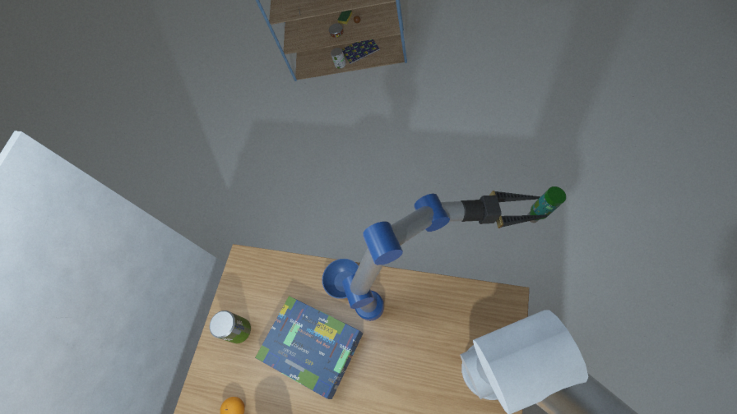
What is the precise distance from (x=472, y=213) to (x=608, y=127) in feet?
5.36

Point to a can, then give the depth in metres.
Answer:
(229, 327), 1.144 metres

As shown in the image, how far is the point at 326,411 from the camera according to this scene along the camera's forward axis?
1113 mm

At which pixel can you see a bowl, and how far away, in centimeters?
[336, 276], 126.4 centimeters

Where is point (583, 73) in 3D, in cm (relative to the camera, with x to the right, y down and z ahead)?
(119.2, -74.1, 237.1)

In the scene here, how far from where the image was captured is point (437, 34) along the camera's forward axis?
2.69 metres

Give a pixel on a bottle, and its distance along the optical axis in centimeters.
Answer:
(548, 202), 97.9 centimeters

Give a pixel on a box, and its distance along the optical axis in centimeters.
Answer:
[309,347], 114.1 centimeters

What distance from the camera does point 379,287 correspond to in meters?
1.23

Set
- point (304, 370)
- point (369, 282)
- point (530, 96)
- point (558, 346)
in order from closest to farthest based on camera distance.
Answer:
point (558, 346), point (369, 282), point (304, 370), point (530, 96)

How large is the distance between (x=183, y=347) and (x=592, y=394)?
1382 millimetres

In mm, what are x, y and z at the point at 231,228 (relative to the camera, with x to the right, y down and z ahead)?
(-753, 120, 2350)

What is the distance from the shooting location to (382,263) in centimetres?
85.6

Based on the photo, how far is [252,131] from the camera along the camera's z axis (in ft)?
8.61

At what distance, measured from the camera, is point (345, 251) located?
2169mm

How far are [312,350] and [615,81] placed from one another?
7.117ft

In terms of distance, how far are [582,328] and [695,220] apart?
0.73 meters

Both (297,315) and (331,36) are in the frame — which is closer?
(297,315)

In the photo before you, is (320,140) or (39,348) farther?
(320,140)

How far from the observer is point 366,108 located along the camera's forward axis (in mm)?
2541

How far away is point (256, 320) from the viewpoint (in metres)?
1.25
